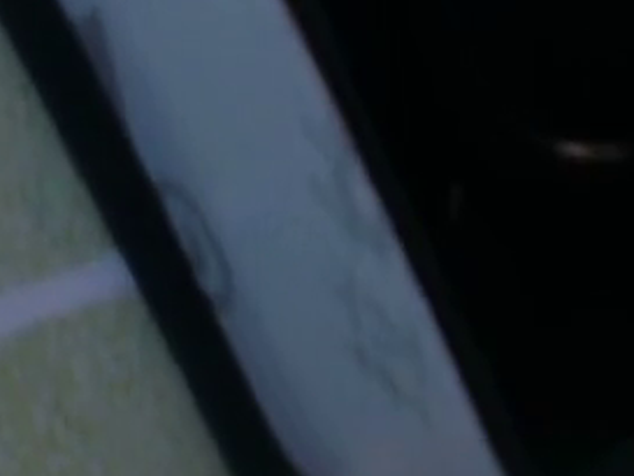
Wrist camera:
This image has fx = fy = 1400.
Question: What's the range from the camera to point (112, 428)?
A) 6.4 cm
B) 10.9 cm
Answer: B

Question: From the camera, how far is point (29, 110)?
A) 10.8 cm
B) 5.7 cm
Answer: A

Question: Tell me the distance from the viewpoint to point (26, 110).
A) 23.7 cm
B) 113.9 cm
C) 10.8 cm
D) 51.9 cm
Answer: C

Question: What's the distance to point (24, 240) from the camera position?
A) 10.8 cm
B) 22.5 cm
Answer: A

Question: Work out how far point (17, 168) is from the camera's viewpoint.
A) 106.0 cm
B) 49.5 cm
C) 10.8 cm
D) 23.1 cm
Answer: C

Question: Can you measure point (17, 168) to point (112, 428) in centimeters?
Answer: 2.1 cm.

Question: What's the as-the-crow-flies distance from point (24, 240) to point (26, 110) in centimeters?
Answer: 1.0 cm.

